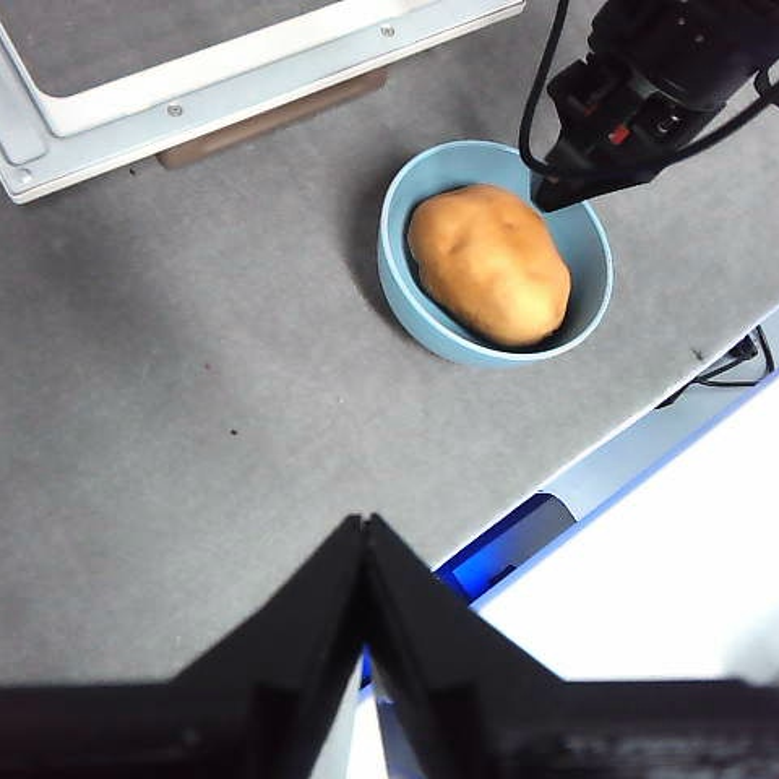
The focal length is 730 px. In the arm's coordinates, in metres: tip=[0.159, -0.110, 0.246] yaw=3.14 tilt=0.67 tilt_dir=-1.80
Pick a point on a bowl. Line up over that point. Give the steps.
Bowl: pixel (426, 330)
Going straight down, the gripper lands at: (278, 599)
Offset right in the picture ≈ 0.068 m
Offset up in the picture ≈ 0.129 m
Picture right, in the arm's axes = (cos(yaw), sin(yaw)) = (cos(3.14), sin(3.14)) = (-1.000, 0.002)
Picture up, in the arm's axes = (-sin(yaw), cos(yaw)) = (-0.002, -1.000)
Move = offset right * picture right + offset up * picture up = 0.068 * (-1.000, 0.002) + 0.129 * (-0.002, -1.000) = (-0.068, -0.129) m
Goal = tip + move = (0.159, -0.110) + (-0.068, -0.129) = (0.091, -0.239) m
Length of the move = sqrt((-0.068)^2 + (-0.129)^2) = 0.146 m
Lined up already (within 0.02 m)? 0.146 >= 0.02, so no
